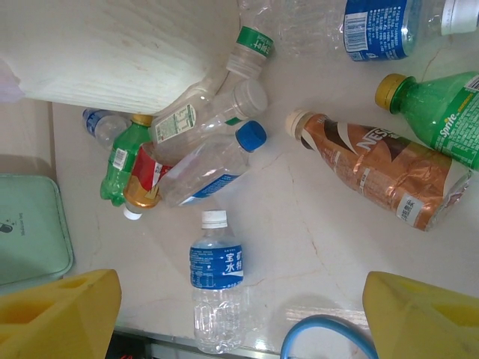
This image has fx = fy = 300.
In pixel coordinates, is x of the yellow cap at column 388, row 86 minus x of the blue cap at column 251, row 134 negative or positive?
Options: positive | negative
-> positive
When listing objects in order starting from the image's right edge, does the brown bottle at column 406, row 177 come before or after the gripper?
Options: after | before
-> before
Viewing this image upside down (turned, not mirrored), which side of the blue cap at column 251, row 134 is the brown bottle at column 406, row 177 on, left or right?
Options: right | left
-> left
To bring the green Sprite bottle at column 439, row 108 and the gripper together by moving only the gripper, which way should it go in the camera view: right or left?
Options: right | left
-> right
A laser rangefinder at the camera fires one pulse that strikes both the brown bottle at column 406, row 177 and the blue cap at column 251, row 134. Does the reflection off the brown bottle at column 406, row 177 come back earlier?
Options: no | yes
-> yes
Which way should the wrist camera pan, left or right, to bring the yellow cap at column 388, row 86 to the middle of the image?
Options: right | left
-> right
